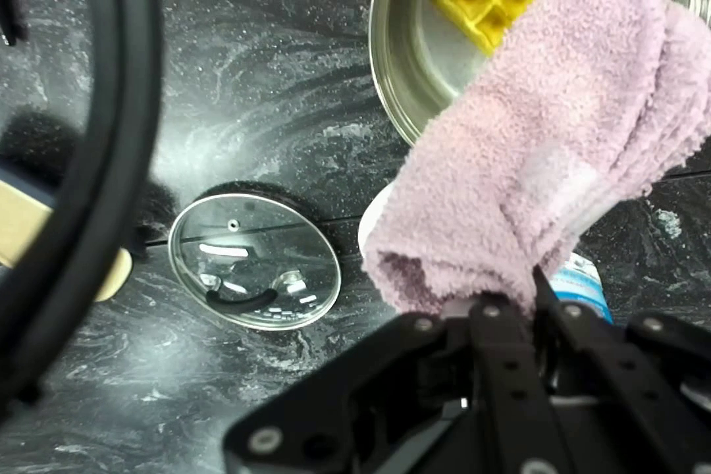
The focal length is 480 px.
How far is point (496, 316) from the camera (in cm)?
12.5
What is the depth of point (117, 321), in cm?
54.9
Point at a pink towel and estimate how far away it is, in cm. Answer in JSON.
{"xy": [599, 96], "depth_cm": 15.3}
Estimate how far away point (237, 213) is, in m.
0.45
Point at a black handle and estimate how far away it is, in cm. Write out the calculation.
Location: (260, 301)
Edges: (206, 302), (274, 300)
Size in the image = sqrt((274 - 206)^2 + (302 - 300)^2) = 68 px
Real size ≈ 6.0 cm
Distance from the camera = focal length * real size / size in the image = 480 * 6.0 / 68 = 42.4 cm
